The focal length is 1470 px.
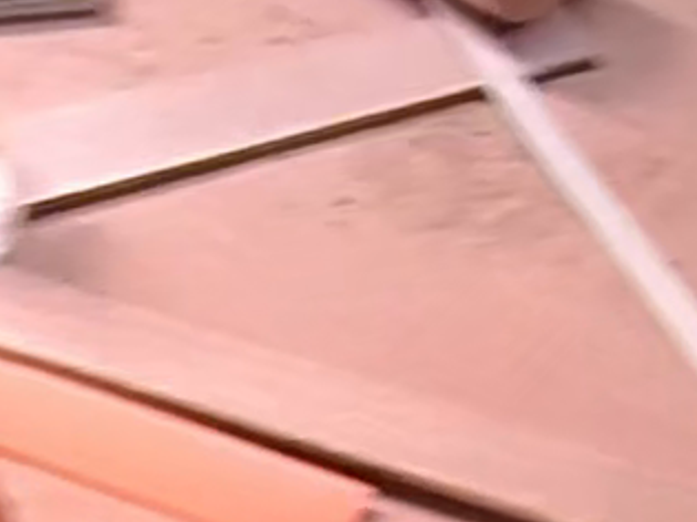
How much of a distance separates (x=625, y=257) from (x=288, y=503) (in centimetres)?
23.2

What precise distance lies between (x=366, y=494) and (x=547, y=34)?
0.359 metres

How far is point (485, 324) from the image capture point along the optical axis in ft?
2.637

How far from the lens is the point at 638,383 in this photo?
2.527 ft

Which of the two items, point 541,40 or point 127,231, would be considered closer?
point 127,231

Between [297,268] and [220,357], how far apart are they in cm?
7.7

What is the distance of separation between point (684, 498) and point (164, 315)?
290 millimetres

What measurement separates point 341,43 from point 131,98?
130 millimetres

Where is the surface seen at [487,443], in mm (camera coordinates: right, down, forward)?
(71, 93, 753)

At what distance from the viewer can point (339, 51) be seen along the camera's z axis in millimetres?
923

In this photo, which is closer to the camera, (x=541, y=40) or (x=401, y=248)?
(x=401, y=248)

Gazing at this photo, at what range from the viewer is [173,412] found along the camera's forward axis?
2.419 feet

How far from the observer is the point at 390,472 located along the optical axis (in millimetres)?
739

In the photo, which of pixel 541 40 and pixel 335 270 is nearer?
pixel 335 270

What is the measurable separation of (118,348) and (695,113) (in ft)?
1.221

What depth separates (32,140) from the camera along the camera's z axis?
866mm

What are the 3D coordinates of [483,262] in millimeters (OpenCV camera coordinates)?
(75, 1, 829)

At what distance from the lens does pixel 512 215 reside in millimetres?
846

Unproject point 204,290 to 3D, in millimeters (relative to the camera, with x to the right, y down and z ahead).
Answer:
(-75, 15, 827)

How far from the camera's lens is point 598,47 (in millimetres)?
943

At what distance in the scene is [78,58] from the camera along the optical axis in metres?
0.957
